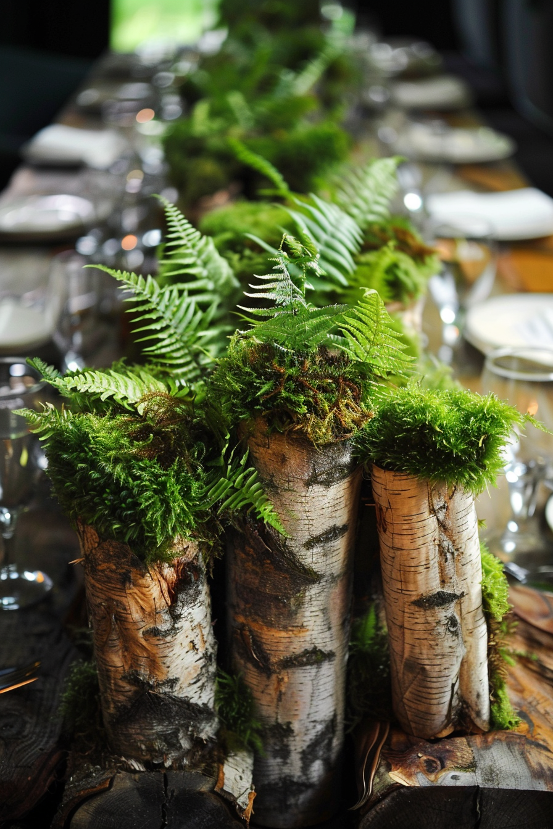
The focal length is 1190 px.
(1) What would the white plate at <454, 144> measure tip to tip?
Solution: 0.22 meters
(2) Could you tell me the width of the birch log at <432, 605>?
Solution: 0.08 meters
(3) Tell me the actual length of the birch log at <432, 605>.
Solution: 0.21 meters
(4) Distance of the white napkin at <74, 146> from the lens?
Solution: 2.20 meters
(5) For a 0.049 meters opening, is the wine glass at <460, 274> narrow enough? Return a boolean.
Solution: False
